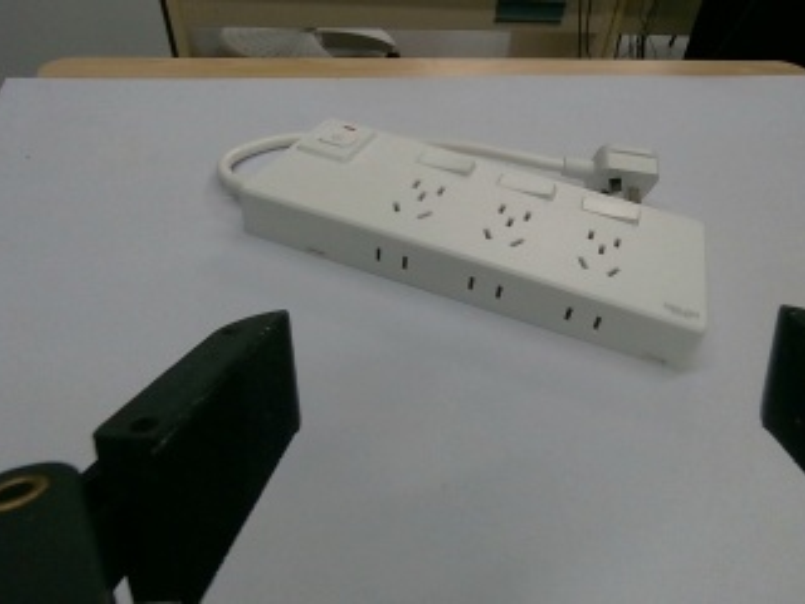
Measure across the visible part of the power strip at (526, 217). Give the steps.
Actual size ≈ 25.1 cm
Endpoints: (272, 137), (706, 275)
Apparent size = √((706 − 272)² + (275 − 137)²) = 455 px
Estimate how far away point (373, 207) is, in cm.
25.0
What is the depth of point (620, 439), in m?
0.20
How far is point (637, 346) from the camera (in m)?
0.23
